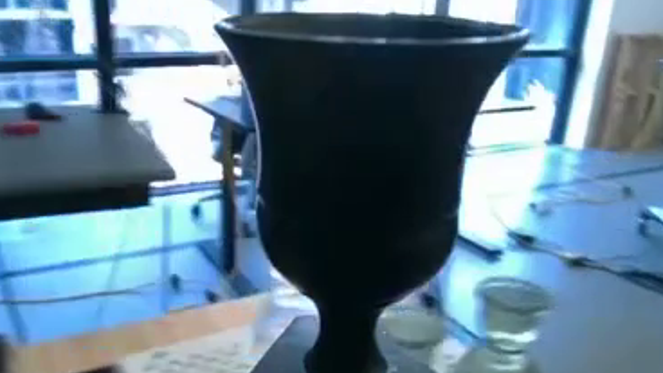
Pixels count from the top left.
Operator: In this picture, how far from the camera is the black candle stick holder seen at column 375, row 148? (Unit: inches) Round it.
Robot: 3 in
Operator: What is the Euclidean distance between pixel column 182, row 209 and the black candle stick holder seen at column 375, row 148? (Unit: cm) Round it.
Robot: 359 cm
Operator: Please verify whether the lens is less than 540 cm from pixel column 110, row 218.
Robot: yes
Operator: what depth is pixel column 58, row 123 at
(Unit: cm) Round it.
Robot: 111 cm
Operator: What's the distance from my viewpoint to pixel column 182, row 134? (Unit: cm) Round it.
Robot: 363 cm
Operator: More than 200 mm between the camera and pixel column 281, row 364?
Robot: no
